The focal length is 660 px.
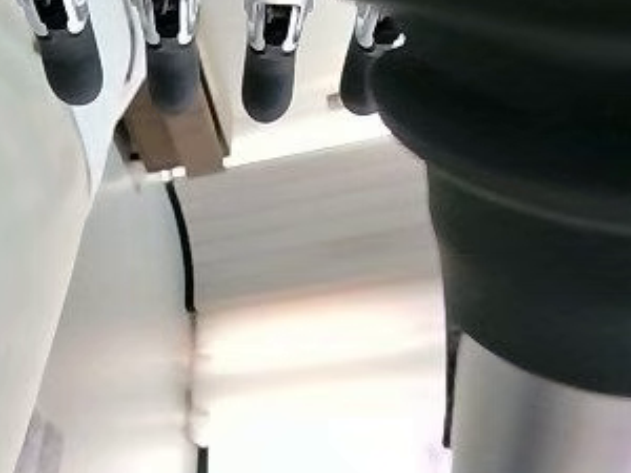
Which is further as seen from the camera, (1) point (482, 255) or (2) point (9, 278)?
(2) point (9, 278)

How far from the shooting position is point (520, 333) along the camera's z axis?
0.225 feet

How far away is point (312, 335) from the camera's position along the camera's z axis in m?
2.57

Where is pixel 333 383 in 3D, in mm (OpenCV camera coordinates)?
(67, 536, 2409)

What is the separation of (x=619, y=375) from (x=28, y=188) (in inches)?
20.89

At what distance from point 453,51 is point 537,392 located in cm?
3.6

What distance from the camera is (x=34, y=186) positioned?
0.53 meters

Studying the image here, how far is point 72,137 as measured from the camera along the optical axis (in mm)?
640

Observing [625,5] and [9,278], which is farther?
[9,278]

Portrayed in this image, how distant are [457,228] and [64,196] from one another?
1.960 feet

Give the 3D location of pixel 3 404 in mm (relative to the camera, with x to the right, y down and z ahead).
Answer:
(-228, 125, 451)

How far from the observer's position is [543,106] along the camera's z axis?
0.06 m

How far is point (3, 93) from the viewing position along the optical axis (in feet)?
1.62

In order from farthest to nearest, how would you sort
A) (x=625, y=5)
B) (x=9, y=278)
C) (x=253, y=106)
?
(x=9, y=278), (x=253, y=106), (x=625, y=5)

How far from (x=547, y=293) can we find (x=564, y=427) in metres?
0.02

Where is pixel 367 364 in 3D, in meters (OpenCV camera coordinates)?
(0.190, 0.471, 2.449)

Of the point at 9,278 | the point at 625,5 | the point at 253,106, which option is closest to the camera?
the point at 625,5

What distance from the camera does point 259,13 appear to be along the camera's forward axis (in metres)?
0.15

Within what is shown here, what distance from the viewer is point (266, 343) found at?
256.3 cm

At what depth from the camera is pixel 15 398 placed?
1.561 ft

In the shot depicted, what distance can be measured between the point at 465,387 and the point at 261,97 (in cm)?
11.9

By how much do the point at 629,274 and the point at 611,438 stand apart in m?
0.02
